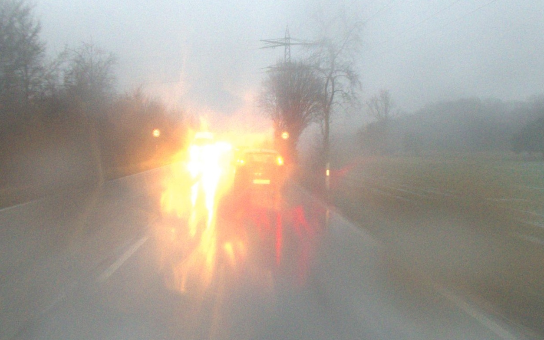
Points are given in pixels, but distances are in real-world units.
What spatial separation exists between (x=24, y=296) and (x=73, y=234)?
4.97 m

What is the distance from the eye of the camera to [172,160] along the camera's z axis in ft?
188

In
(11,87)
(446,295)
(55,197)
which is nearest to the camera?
(446,295)

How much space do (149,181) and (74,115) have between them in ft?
47.6

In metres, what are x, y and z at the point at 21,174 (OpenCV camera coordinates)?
(-11.04, 0.17, 30.79)

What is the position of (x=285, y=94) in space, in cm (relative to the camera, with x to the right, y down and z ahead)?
(106, -588, 5724)

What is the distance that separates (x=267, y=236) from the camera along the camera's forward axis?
2040 cm

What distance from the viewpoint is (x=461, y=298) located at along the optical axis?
23.8 feet

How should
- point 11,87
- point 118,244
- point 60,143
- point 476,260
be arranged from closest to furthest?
1. point 476,260
2. point 118,244
3. point 60,143
4. point 11,87

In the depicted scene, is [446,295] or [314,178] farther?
[314,178]

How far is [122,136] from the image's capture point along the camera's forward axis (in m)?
56.7

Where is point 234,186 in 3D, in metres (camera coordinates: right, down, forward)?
(-1.08, 0.44, 20.29)

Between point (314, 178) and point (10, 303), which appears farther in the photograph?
point (314, 178)

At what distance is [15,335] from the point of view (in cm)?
583

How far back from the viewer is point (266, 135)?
57.4 meters

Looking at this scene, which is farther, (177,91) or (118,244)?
(177,91)

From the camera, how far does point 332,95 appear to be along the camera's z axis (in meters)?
44.5

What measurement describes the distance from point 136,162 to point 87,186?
1276 inches

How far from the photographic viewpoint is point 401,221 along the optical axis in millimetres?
13862

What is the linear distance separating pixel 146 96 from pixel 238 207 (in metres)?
38.1

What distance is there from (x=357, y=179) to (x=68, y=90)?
81.3 ft

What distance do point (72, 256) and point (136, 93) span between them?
1897 inches

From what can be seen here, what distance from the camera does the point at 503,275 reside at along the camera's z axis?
8520 millimetres
